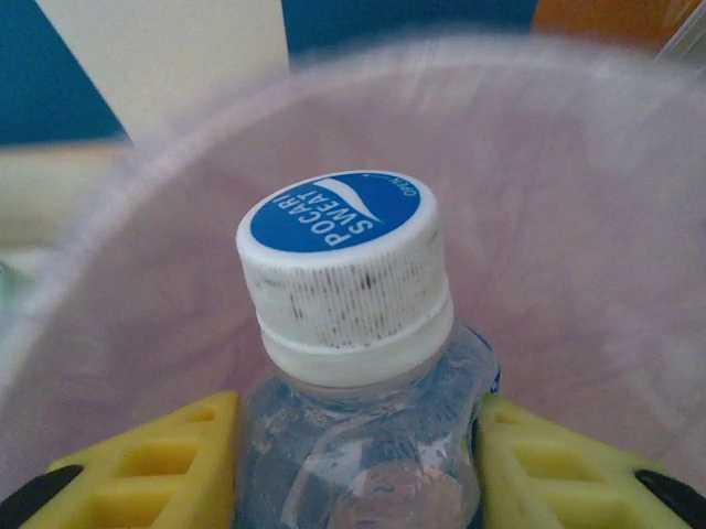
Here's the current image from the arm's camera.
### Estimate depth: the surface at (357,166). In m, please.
about 0.16 m

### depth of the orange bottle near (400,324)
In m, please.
not in view

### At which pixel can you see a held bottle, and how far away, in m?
(351,331), 0.07 m

